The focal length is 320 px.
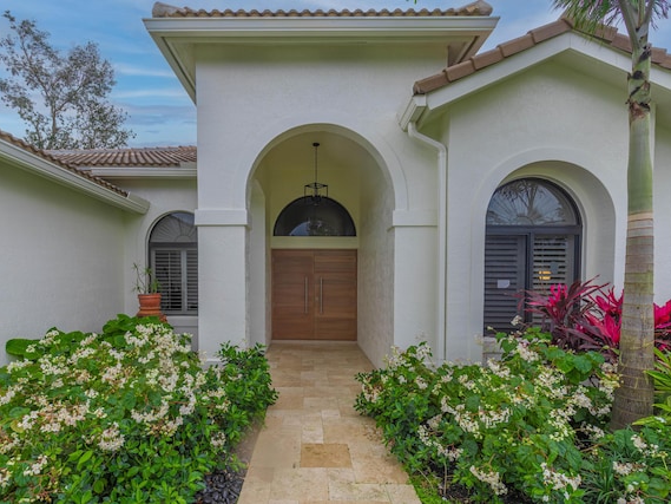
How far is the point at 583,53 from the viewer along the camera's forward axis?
14.5 feet

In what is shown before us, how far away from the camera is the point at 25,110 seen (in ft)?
50.8

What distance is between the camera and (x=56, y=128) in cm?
1617

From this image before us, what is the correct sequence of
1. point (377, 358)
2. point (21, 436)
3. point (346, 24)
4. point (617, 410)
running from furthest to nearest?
point (377, 358) > point (346, 24) > point (617, 410) > point (21, 436)

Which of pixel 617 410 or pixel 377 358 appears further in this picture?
pixel 377 358

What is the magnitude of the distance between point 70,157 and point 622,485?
10995 mm

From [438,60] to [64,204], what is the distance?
6.55 m

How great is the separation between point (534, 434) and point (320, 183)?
6.78 meters

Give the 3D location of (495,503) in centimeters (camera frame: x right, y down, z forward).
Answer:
(126, 198, 260)

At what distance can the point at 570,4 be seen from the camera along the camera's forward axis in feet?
9.90

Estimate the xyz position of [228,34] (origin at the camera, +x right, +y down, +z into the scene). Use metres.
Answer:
(-1.61, -3.24, 4.72)

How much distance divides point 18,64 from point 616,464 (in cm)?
2451

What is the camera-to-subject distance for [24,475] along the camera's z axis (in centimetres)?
199

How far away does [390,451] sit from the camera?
3.53m

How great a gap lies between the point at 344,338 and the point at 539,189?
5372 millimetres

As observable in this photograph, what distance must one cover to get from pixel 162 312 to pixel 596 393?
7.26 metres

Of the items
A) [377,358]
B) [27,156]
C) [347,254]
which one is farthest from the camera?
[347,254]

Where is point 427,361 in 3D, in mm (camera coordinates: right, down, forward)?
(1337, 1610, 4790)

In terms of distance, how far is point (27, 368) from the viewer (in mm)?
3057

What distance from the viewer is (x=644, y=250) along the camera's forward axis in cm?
283

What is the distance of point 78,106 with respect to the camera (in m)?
16.7

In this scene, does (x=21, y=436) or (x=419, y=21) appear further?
(x=419, y=21)

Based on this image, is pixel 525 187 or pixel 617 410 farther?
pixel 525 187
